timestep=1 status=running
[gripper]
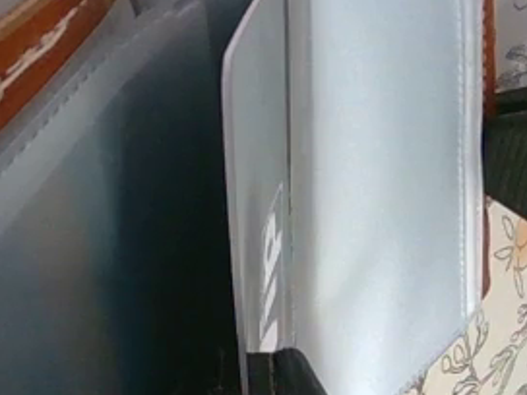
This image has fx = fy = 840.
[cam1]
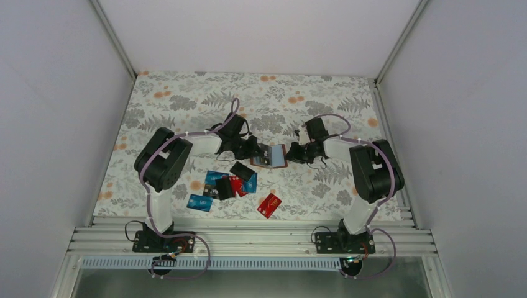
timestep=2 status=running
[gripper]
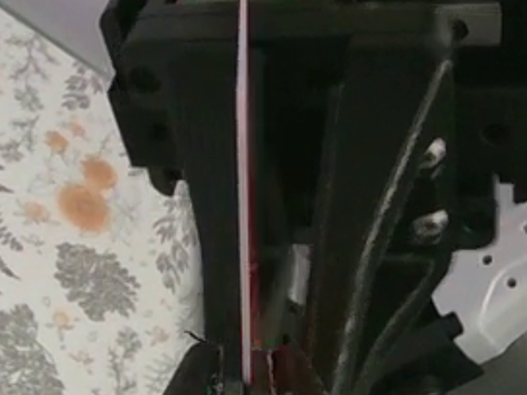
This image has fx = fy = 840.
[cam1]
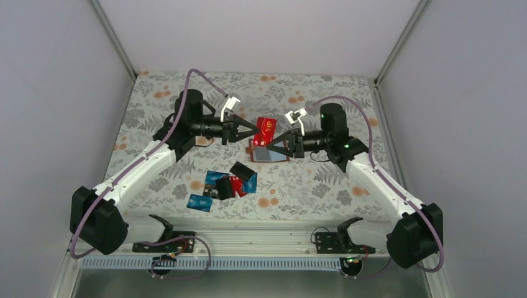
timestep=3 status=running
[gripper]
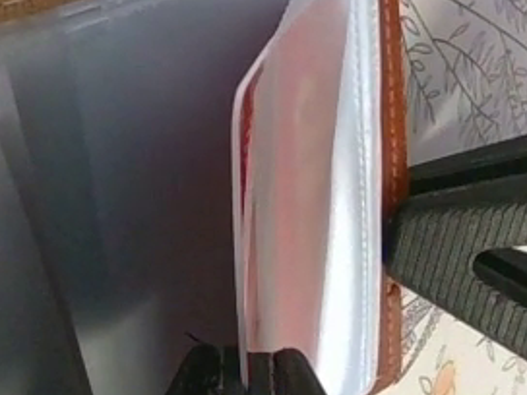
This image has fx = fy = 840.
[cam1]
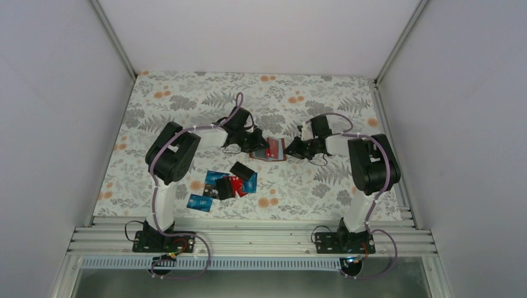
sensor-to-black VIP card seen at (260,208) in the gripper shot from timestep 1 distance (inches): 4.3
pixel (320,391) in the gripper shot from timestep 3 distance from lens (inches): 3.2
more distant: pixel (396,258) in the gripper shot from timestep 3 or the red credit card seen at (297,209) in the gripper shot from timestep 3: pixel (396,258) in the gripper shot from timestep 3
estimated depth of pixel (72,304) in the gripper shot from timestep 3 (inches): 4.3
